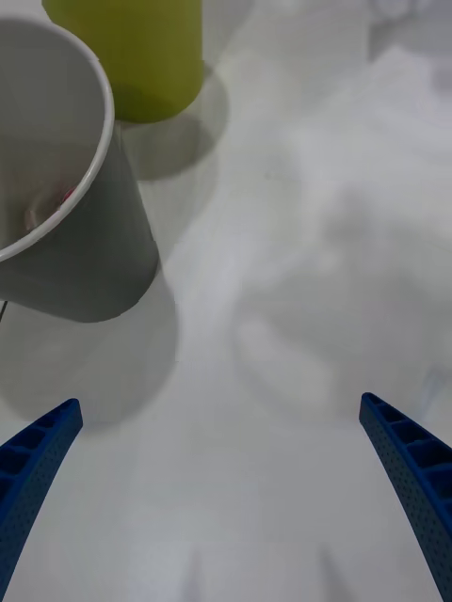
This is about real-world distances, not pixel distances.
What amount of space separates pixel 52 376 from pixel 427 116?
1.878 feet

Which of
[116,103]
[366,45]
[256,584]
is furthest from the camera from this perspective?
[366,45]

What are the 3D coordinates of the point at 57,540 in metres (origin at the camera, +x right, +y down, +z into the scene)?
(-0.168, 0.240, 0.370)

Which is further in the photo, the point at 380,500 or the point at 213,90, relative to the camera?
the point at 213,90

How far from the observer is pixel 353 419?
0.38m

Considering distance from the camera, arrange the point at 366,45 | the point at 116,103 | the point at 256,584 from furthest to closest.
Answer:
the point at 366,45 > the point at 116,103 > the point at 256,584

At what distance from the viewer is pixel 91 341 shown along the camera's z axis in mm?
426

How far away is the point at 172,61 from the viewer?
0.44 m

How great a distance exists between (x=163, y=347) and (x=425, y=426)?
0.951 feet

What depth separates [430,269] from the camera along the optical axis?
16.65 inches

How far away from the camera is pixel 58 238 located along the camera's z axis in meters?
0.23

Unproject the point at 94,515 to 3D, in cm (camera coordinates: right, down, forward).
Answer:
(-13.3, 21.8, 37.4)

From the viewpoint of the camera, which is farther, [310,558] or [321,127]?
[321,127]

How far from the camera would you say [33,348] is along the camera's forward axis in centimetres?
42.9

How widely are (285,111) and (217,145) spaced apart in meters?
0.11

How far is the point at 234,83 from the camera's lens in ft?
1.71

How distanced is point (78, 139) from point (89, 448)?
31.4 centimetres

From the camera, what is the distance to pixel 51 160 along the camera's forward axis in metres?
0.38

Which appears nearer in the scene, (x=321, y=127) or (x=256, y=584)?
(x=256, y=584)

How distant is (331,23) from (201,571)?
2.364 feet

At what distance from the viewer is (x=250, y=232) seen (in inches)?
17.80

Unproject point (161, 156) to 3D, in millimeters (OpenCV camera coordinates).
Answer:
(-85, -196, 494)

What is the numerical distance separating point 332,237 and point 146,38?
0.30 metres
